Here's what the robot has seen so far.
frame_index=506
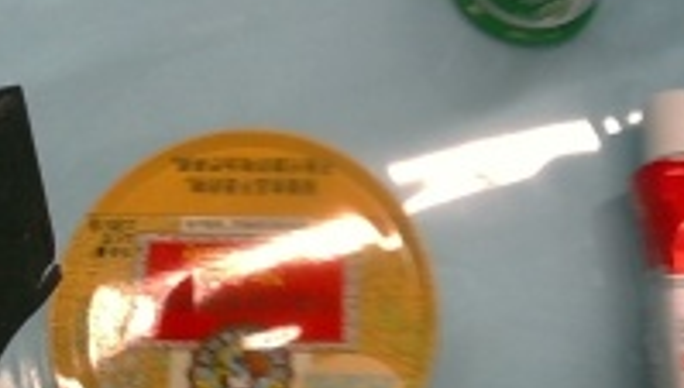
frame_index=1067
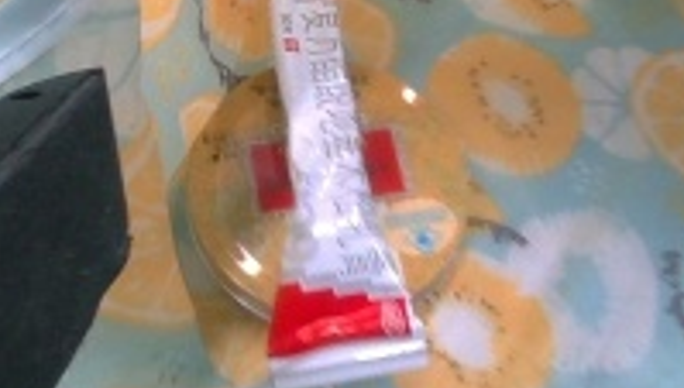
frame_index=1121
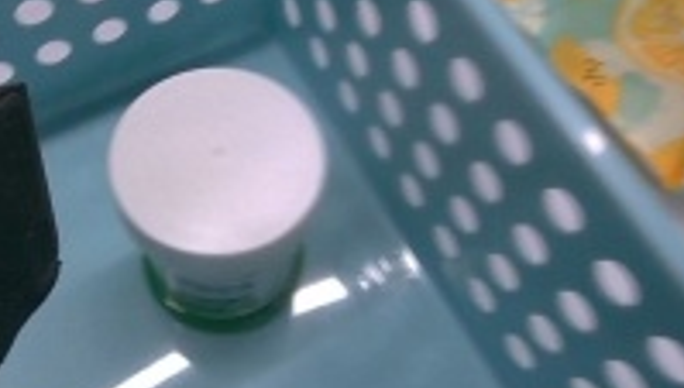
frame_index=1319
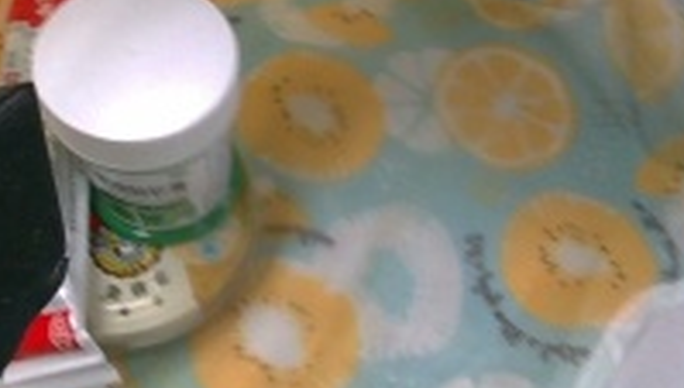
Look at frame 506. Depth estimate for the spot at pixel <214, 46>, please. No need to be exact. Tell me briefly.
Depth: 18 centimetres.
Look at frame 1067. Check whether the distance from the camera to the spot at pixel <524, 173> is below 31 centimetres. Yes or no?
yes
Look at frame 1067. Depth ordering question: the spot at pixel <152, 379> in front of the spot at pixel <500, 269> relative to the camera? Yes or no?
yes
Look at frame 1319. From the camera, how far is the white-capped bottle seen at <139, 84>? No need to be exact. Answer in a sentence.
The camera is 15 centimetres from the white-capped bottle seen at <139, 84>.
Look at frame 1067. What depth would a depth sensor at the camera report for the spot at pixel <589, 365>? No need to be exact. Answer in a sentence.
The spot at pixel <589, 365> sits about 20 centimetres away.
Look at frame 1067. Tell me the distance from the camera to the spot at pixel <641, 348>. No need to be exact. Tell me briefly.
Roughly 20 centimetres from the viewpoint.
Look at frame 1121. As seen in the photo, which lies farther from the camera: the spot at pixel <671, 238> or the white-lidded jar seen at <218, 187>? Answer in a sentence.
My answer is the white-lidded jar seen at <218, 187>.
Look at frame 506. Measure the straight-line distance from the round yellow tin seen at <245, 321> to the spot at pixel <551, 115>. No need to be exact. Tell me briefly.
Roughly 9 centimetres in a straight line.
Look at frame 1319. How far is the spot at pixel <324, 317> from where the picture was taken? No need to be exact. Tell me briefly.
21 centimetres from the camera.
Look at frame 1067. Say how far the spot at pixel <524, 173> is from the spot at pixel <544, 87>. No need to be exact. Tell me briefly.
approx 3 centimetres
